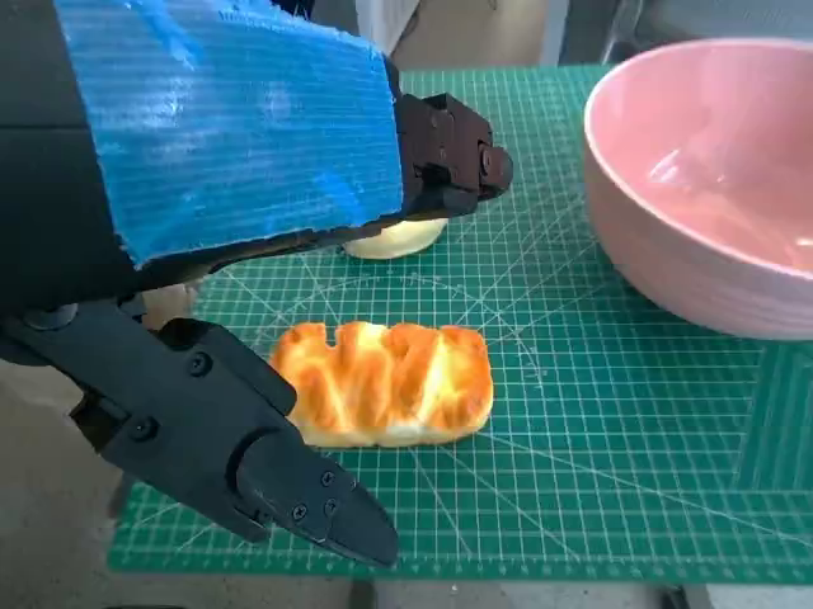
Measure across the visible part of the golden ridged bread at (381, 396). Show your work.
Real size ≈ 6.0 cm
Opposite edges: (380, 324), (383, 447)
Apparent size = √((383 − 380)² + (447 − 324)²) = 123 px
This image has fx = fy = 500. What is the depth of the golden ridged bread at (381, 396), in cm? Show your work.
Distance = focal length × real size ÷ apparent size = 500 × 6.0 ÷ 123 = 24.4 cm
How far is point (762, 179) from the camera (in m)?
0.32
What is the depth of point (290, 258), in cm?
34.0
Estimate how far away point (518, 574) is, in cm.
21.8
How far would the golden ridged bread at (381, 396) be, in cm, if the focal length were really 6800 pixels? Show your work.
Distance = focal length × real size ÷ apparent size = 6800 × 6.0 ÷ 123 = 331.7 cm
